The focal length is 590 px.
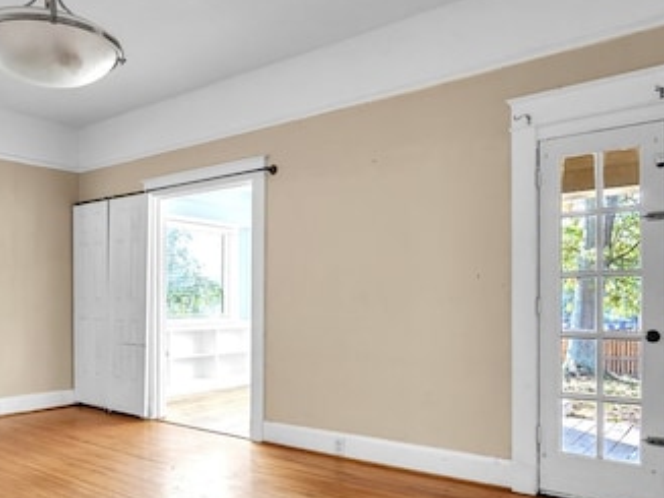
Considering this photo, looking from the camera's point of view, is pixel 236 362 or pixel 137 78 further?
pixel 236 362

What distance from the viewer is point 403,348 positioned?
4.22 meters

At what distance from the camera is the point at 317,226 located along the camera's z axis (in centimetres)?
475

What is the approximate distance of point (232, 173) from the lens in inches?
207

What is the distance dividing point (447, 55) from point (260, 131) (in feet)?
5.56

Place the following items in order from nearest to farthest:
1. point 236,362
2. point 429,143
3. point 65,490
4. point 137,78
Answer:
point 65,490
point 429,143
point 137,78
point 236,362

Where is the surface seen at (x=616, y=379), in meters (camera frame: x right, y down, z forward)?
(1.61, 0.76, 3.49)

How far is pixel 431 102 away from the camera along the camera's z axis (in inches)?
169

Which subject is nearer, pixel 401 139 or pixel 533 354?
pixel 533 354

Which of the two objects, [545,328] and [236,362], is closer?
[545,328]

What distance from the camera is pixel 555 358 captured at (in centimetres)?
366

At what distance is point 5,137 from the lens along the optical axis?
601 cm

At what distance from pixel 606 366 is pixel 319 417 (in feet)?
6.82

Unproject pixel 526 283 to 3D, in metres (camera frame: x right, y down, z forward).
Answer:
(1.18, 0.23, 3.77)

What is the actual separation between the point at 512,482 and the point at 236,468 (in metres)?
1.85

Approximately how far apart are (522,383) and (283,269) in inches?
82.5

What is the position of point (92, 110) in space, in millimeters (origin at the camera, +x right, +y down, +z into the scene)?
(-2539, -1438, 6154)

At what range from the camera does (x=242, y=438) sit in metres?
4.96

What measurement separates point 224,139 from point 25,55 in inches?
105

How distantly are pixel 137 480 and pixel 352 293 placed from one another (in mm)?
2046

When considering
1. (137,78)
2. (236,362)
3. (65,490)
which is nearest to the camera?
(65,490)

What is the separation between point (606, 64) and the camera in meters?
3.72

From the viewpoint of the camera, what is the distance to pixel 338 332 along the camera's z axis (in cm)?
456
